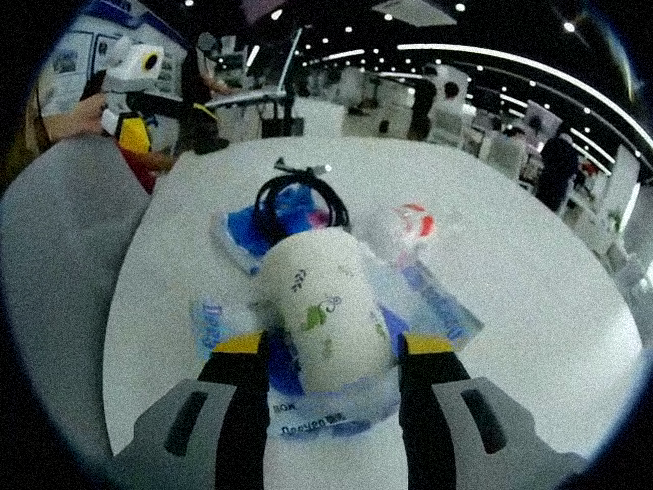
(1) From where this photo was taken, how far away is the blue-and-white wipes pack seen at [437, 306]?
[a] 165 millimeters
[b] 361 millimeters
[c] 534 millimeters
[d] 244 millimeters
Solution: a
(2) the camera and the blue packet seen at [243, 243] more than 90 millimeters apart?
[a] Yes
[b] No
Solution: a
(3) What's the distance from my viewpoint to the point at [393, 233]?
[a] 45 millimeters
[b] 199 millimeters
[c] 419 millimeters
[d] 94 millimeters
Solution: b
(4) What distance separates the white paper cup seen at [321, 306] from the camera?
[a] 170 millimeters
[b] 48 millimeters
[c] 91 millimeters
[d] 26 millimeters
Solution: c
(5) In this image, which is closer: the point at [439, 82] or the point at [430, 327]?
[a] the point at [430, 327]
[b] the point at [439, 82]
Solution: a
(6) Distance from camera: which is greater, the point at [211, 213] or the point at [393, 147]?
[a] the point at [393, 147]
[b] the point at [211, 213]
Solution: a
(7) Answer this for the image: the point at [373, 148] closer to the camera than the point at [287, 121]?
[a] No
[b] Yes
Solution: b
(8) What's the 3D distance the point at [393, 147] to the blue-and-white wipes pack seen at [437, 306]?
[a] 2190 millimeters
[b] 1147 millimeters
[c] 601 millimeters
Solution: c
